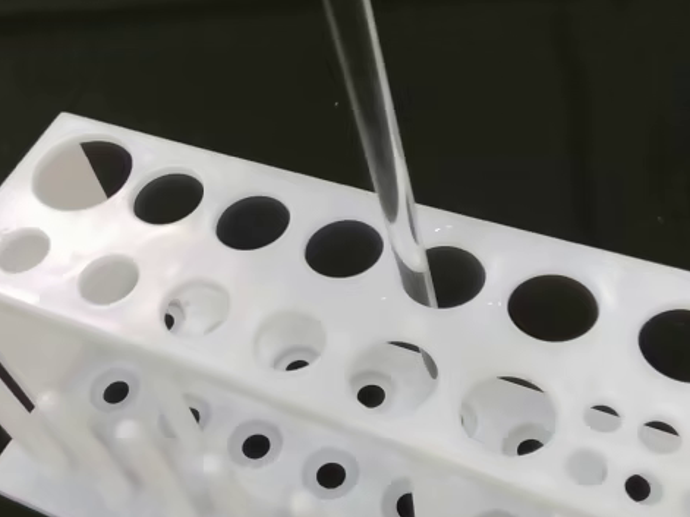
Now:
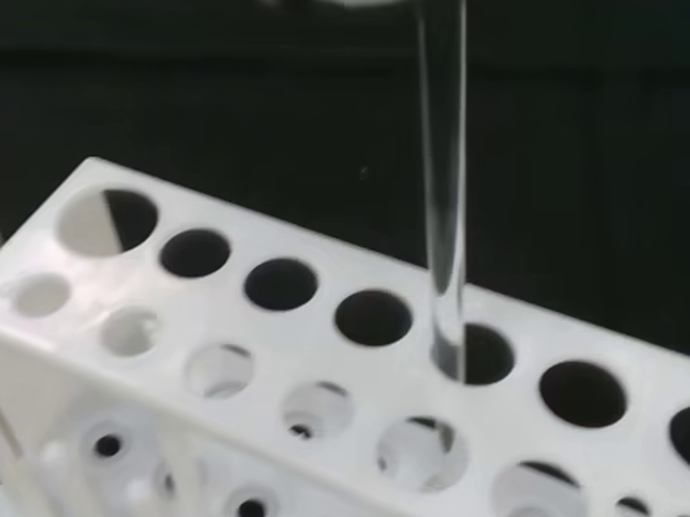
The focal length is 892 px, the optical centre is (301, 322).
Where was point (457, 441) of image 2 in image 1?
[436, 364]
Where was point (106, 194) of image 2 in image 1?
[82, 146]
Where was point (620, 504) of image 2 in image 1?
[590, 413]
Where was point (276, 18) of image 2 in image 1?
out of view
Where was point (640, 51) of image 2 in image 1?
out of view
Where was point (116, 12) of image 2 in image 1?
out of view
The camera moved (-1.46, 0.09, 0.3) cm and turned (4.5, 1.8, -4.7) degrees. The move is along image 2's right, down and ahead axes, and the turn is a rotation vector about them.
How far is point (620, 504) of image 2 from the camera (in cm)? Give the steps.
In image 1: (590, 413)
Lens distortion: small
Corrected for the turn = (590, 413) rotated by (-4.5, -1.8, 4.7) degrees = (551, 506)
Disparity in x = 551 - 620 = -69 px
Pixels from centre = 551 - 301 = 250 px
Depth = (focal length · move right - pixels from centre · move ahead) / disparity = (892 · (-1.46) - 250 · 0.3) / (-69) = (-1302.32 - 75) / (-69) = -1377.32 / (-69) = 20.0 cm
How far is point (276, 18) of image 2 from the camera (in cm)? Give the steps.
In image 1: out of view, so can't triangulate
Estimated depth ≈ 47.8 cm
